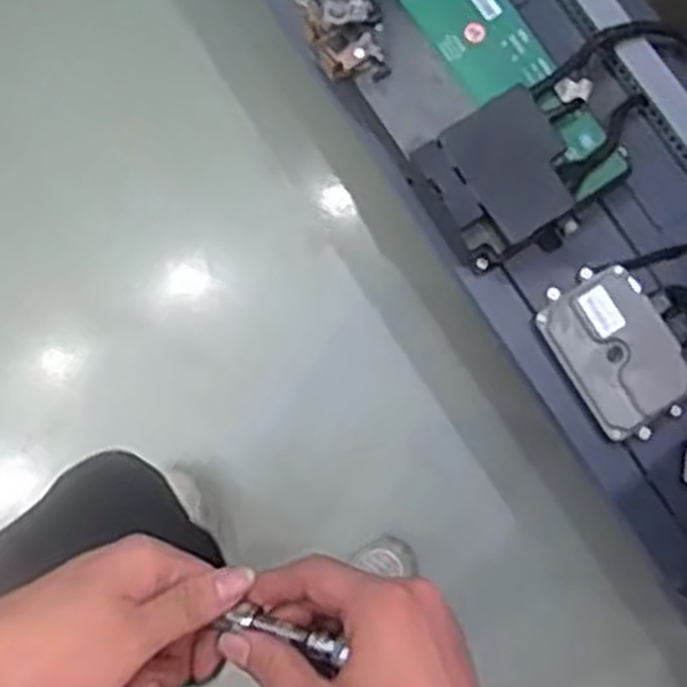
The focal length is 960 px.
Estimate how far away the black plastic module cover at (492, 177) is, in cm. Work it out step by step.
Opposite edges: (432, 215), (556, 132)
Actual size ≈ 16.3 cm
Apparent size = √((556 − 432)² + (215 − 132)²) = 149 px
Distance from the camera = focal length × actual size ÷ apparent size = 960 × 16.3 ÷ 149 = 105.0 cm
